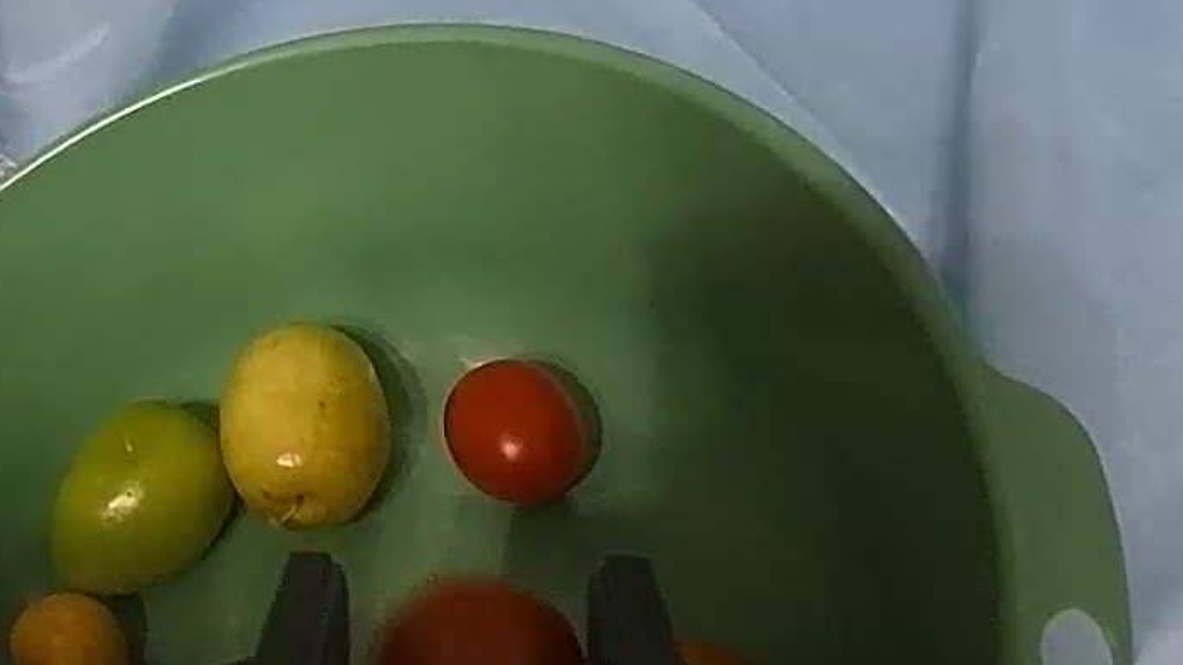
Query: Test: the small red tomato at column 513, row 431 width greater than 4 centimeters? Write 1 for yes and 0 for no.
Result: 0
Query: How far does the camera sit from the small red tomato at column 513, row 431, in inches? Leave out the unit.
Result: 8
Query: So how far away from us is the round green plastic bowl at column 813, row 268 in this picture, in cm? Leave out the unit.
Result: 14
